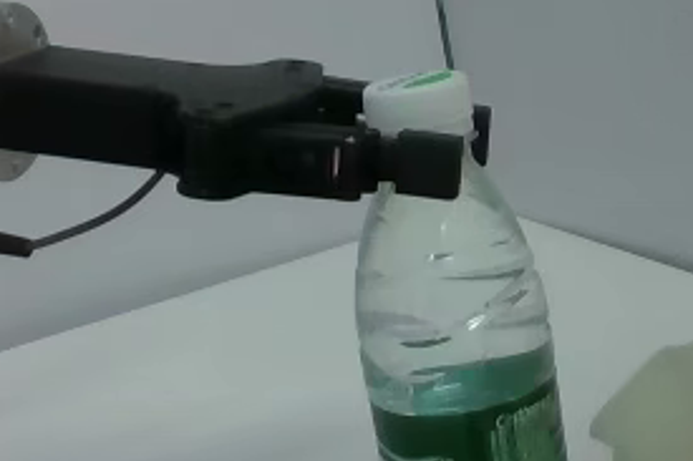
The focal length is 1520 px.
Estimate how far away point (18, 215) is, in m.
0.856
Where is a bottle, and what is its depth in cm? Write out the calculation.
Pixel: (452, 321)
Opposite edges: (375, 412), (556, 384)
Apparent size = sqrt((556 - 375)^2 + (412 - 384)^2) = 183 px
Actual size: about 5.8 cm
Depth = focal length * actual size / apparent size = 1520 * 5.8 / 183 = 48.2 cm
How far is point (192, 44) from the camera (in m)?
0.876
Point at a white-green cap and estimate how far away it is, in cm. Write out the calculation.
Pixel: (429, 99)
Opposite edges: (364, 103), (472, 103)
Apparent size = 472 - 364 = 108 px
Actual size: about 3.2 cm
Depth = focal length * actual size / apparent size = 1520 * 3.2 / 108 = 45.0 cm
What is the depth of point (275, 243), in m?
0.928
